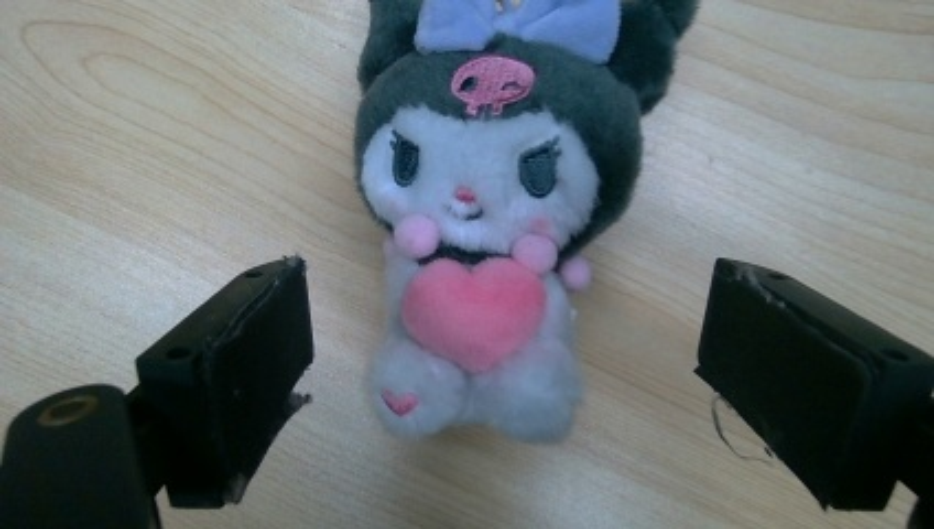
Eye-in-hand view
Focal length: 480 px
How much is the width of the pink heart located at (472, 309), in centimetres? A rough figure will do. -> 3 centimetres
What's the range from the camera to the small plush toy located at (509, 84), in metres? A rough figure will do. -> 0.11 metres
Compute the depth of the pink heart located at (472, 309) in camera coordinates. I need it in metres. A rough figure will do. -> 0.10 metres
